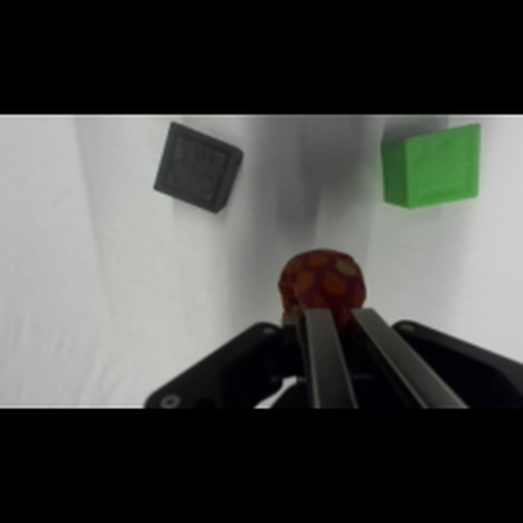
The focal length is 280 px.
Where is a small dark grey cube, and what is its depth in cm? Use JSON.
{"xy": [199, 166], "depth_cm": 22.7}
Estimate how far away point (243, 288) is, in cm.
31.1
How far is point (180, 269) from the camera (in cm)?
30.6
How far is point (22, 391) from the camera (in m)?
0.35
